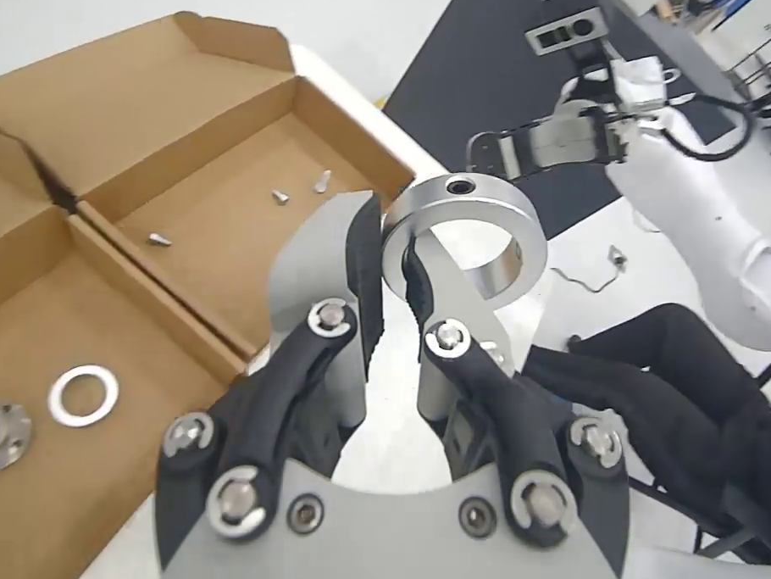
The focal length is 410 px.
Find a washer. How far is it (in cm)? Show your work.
Pixel: (97, 371)
Endpoints: (74, 368), (92, 424)
Size in the image = sqrt((92 - 74)**2 + (424 - 368)**2) = 59 px
Real size ~ 5.0 cm
Depth = focal length * real size / size in the image = 410 * 5.0 / 59 = 34.7 cm
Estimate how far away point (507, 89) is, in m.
1.118
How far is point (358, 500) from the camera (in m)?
0.061
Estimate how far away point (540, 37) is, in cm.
34.3
